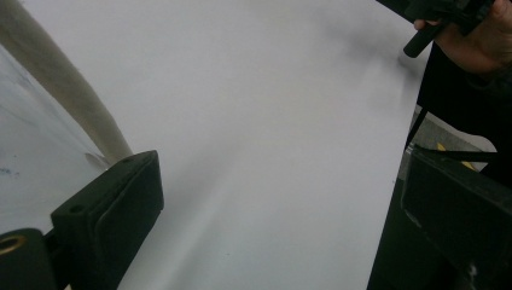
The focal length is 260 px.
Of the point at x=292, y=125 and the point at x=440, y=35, the point at x=292, y=125 is lower.
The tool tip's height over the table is 9.7 cm.
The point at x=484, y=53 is 7.5 cm above the table.
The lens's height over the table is 18.6 cm.
